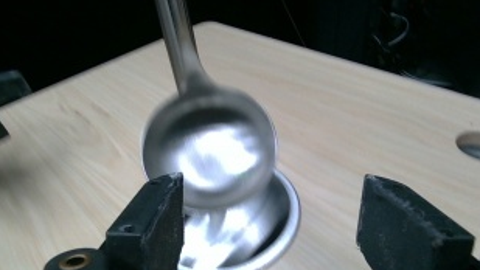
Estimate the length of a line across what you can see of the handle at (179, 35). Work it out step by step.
Real size ≈ 1.8 cm
Edge pixels: (164, 40), (191, 32)
Size in pixels = √((191 − 164)² + (40 − 32)²) = 28 px
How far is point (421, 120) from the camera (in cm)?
38.5
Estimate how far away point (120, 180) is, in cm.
36.8
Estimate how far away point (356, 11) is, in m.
1.25
